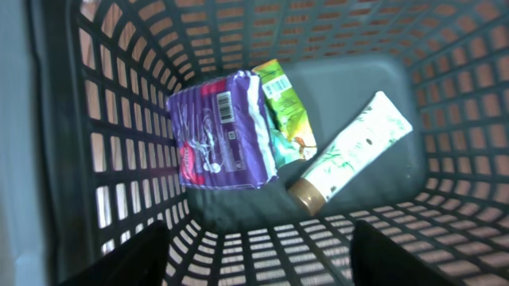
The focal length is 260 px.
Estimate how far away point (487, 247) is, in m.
0.227
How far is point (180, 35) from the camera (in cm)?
27.4
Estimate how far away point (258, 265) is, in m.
0.257
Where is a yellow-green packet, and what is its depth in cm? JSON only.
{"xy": [283, 102], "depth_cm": 33.3}
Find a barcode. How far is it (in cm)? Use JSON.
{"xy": [225, 106], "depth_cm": 28.1}
